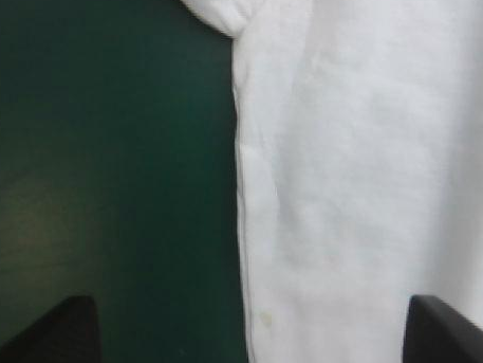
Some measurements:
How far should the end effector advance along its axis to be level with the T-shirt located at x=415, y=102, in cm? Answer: Estimated 8.1 centimeters.
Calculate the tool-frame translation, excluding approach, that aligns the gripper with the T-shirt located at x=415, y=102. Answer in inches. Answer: Move 2.2 inches to the right and 1.5 inches up.
